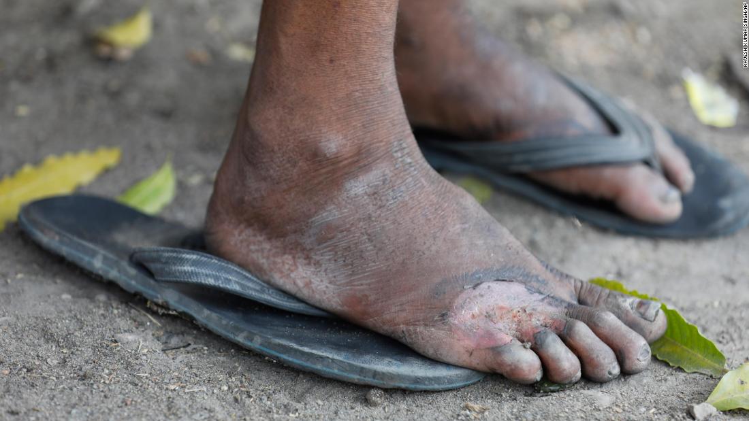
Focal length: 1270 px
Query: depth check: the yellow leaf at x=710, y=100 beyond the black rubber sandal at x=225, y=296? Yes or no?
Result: yes
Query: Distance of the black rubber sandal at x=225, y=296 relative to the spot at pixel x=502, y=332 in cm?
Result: about 13.1 centimeters
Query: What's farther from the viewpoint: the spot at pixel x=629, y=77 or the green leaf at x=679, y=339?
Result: the spot at pixel x=629, y=77
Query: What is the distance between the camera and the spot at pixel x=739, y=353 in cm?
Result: about 58.4 centimeters
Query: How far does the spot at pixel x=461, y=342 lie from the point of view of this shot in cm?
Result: about 55.1 centimeters
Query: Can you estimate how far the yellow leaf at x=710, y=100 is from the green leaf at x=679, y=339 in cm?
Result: about 35.4 centimeters
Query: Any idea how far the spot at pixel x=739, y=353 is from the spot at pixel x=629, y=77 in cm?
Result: about 35.5 centimeters
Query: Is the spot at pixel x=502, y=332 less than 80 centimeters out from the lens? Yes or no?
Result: yes
